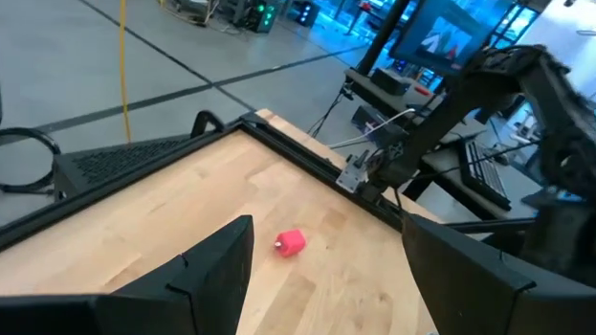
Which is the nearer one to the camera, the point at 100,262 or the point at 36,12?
the point at 100,262

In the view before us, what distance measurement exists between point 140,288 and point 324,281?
1.649 feet

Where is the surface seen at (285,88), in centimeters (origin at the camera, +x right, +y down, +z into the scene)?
(-14.3, -91.1, 358.8)

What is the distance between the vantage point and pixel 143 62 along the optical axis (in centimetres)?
268.6

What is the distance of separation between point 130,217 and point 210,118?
0.322 meters

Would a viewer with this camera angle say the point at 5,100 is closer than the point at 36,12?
Yes

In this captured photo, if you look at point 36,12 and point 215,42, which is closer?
point 36,12

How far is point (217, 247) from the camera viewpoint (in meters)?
0.079

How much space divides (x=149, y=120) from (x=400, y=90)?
5.543ft

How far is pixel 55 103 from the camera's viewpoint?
1850 mm

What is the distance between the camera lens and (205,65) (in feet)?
10.406

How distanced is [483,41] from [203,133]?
4.352 feet

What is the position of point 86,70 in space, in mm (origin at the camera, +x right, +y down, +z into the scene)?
(-1548, -711, 2251)

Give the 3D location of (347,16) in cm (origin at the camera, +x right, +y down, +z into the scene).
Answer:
(82.2, -248.7, 511.2)

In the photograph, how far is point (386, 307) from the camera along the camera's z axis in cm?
53.5

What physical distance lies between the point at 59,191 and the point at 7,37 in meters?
2.108

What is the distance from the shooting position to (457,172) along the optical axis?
101.1 centimetres

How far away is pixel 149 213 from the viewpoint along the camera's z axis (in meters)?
0.484

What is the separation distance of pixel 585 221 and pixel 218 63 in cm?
347.6

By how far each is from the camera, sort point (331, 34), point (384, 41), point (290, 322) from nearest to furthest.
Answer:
1. point (290, 322)
2. point (384, 41)
3. point (331, 34)

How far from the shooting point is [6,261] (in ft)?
1.153

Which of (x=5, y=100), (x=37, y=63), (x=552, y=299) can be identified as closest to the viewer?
(x=552, y=299)

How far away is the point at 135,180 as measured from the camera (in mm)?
520
